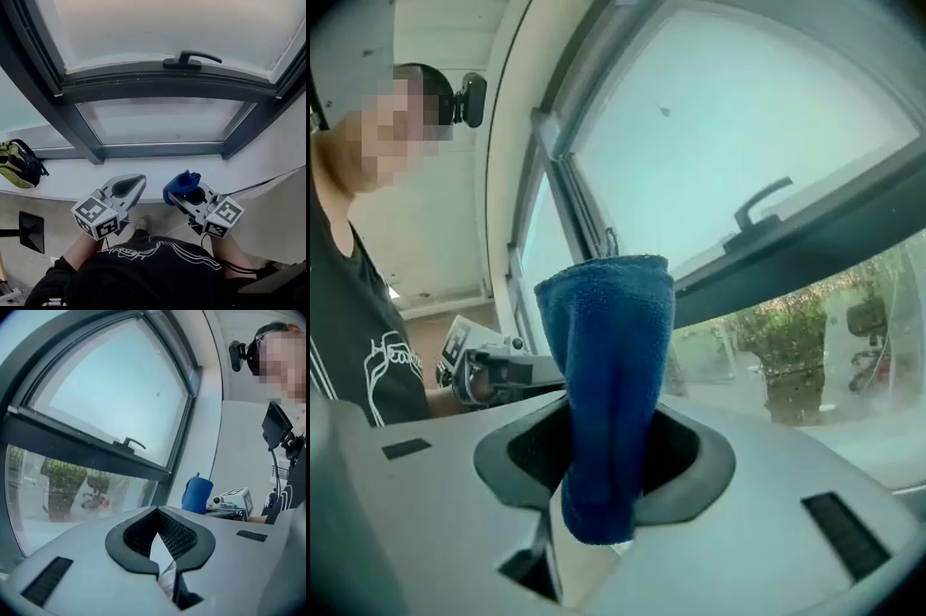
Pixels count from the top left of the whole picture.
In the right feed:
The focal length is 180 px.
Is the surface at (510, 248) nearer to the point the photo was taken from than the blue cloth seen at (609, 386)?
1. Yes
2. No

2. No

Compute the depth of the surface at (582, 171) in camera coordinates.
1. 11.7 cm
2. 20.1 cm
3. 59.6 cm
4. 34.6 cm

3. 59.6 cm

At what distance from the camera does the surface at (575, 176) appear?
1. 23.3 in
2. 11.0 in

1. 23.3 in

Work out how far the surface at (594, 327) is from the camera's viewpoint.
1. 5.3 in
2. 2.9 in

2. 2.9 in

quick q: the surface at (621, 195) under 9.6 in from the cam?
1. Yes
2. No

2. No

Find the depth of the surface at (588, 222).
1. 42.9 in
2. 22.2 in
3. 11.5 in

2. 22.2 in

